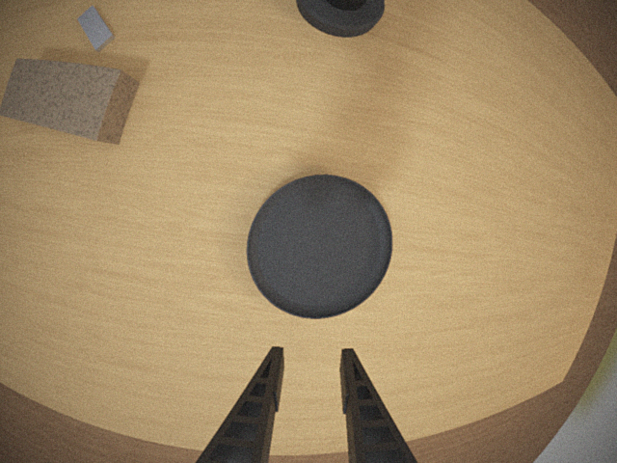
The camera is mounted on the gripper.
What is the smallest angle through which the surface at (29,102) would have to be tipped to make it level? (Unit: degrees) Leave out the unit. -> 0
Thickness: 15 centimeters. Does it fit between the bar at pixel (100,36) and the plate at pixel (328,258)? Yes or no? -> Yes
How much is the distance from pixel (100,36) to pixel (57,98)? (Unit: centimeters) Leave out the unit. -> 9
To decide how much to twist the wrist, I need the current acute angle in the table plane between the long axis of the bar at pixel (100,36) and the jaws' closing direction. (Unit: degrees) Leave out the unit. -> 52
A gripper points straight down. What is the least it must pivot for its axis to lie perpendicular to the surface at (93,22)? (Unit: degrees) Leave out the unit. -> 0
